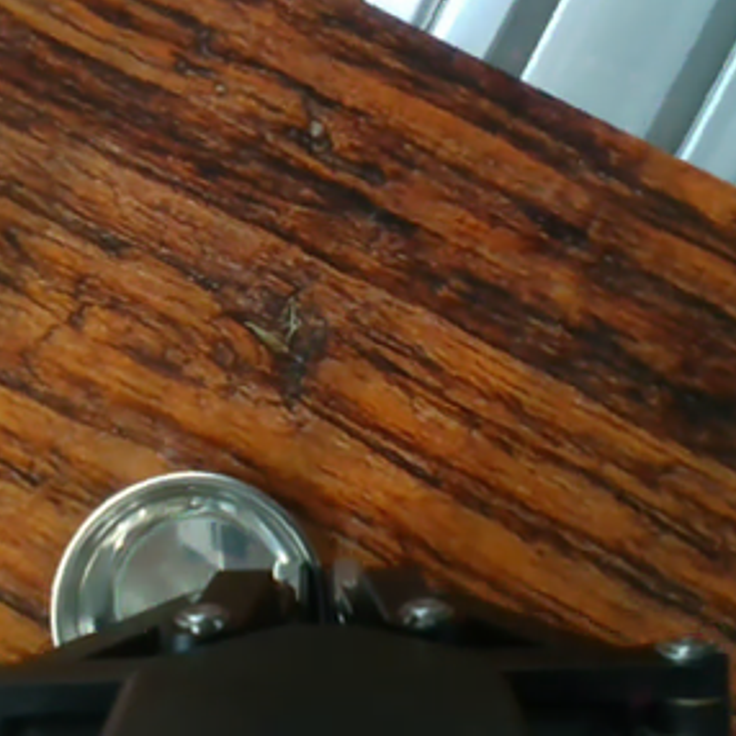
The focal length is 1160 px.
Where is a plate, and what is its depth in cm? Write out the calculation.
Location: (163, 564)
Edge pixels: (58, 567), (302, 532)
Size in the image = √((302 - 58)² + (567 - 532)²) = 246 px
Actual size ≈ 5.9 cm
Distance from the camera = focal length · actual size / size in the image = 1160 · 5.9 / 246 = 27.8 cm
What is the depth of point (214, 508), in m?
0.27
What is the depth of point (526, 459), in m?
0.27
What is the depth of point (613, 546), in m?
0.27
